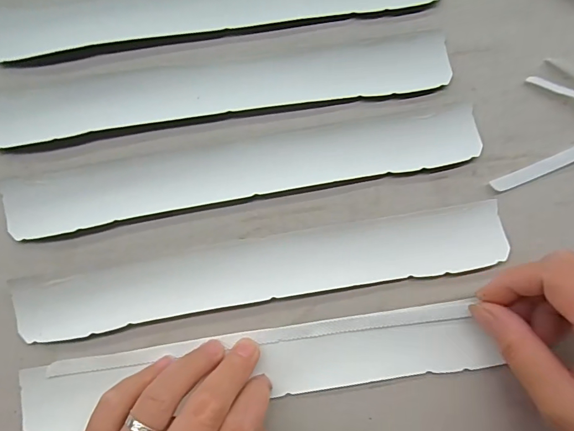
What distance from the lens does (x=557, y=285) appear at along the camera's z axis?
0.188 metres

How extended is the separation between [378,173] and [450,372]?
112mm

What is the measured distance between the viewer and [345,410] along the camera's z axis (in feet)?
0.721

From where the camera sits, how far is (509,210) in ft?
0.791

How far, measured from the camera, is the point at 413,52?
24.4 centimetres

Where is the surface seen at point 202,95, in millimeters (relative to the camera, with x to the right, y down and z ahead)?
(-48, -67, 228)

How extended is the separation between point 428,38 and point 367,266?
0.137 meters

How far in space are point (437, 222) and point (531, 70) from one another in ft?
0.362

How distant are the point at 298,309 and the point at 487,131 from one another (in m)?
0.149

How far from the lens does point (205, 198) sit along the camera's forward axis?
8.71 inches

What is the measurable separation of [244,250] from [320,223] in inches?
1.76

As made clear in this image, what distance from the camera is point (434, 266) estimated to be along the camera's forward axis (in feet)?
0.755

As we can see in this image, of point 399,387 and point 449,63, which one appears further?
point 449,63

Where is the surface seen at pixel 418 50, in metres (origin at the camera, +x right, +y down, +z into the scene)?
(0.076, -0.095, 0.245)

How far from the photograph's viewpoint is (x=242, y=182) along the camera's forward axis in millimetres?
223

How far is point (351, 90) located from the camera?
0.776ft

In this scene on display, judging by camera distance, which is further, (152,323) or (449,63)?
(449,63)

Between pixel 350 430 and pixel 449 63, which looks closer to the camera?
pixel 350 430

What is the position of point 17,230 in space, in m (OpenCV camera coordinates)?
(-0.142, 0.008, 0.207)

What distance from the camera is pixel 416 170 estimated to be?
0.235m
